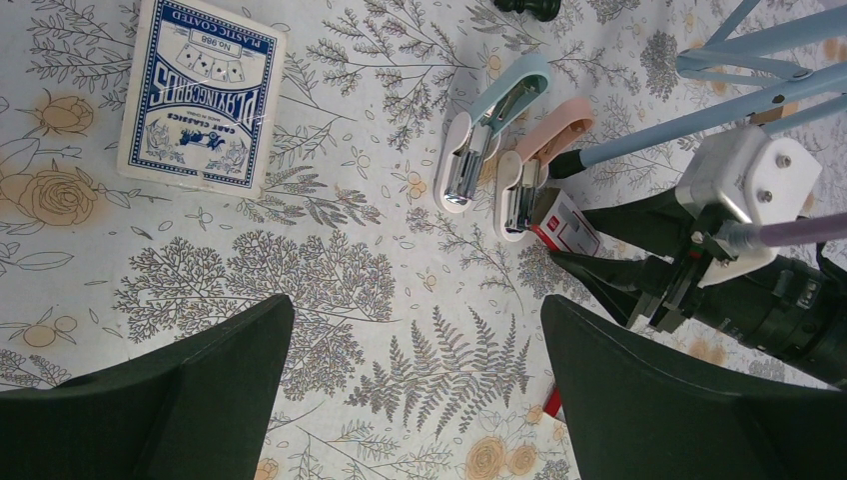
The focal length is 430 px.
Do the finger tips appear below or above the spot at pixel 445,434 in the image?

Above.

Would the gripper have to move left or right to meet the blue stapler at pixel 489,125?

Right.

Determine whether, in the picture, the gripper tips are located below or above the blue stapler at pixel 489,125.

Below.

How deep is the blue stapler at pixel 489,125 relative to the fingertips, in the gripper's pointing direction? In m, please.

About 0.163 m.

